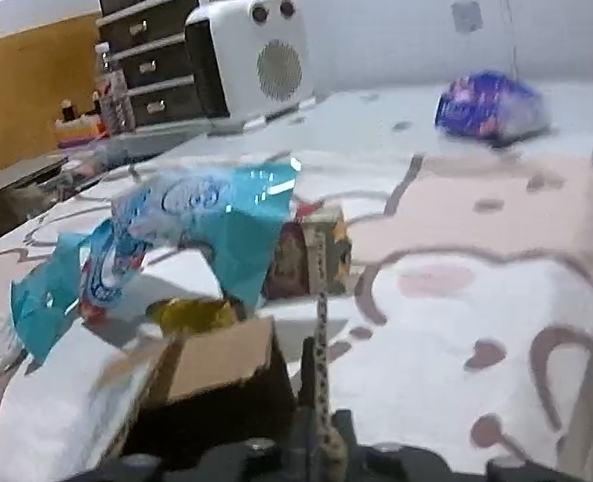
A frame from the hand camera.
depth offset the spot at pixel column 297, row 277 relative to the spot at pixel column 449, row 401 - 12.7 centimeters
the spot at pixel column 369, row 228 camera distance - 44.0 centimeters
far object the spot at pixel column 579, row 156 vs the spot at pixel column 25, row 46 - the spot at pixel column 25, row 46
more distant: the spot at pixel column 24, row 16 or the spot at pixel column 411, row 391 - the spot at pixel column 24, row 16
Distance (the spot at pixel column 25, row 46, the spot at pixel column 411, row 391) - 141.9 centimeters
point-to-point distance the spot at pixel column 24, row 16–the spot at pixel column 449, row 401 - 148.1 centimeters
